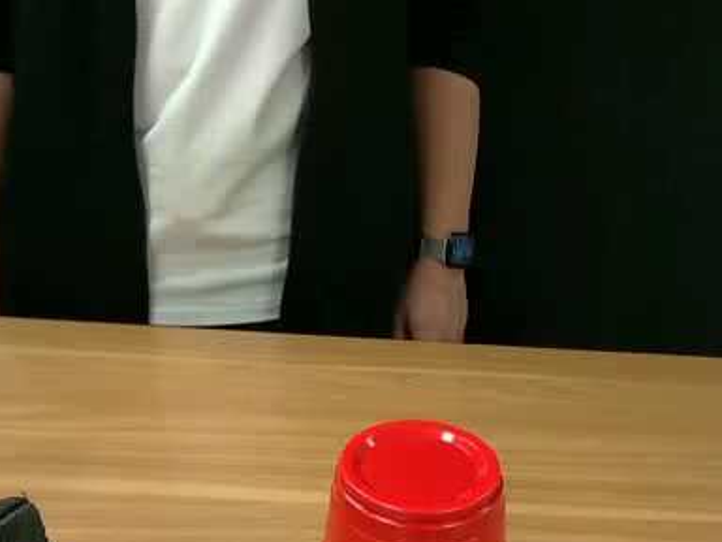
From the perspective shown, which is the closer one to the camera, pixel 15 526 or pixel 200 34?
pixel 15 526

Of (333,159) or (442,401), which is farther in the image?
(333,159)

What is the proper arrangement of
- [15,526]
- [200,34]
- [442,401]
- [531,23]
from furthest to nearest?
[531,23] → [200,34] → [442,401] → [15,526]

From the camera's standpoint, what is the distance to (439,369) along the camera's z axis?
601 millimetres

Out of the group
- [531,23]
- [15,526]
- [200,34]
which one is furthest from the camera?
[531,23]

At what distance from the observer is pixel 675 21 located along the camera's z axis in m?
0.812

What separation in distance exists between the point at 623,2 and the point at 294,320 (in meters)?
0.509

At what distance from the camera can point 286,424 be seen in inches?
20.27

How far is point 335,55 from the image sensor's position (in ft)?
2.141

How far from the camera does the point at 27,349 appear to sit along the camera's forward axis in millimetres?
620

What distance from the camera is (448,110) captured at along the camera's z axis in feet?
2.375

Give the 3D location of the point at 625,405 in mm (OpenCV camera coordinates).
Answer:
(201, 103, 547)

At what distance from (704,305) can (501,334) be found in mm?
271

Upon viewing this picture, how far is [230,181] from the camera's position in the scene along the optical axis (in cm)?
68.2

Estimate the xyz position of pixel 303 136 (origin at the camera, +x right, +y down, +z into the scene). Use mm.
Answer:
(-52, -124, 675)

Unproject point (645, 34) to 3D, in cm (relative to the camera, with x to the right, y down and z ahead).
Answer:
(32.5, -27.0, 81.6)

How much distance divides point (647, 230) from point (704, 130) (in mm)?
135

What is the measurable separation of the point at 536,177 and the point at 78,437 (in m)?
0.583

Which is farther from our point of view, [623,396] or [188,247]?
[188,247]

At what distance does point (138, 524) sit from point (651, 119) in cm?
71.3

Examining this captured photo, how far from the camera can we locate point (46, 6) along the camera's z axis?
0.631 meters

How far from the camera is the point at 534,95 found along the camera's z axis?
830 millimetres

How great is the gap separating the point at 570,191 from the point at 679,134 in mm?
145
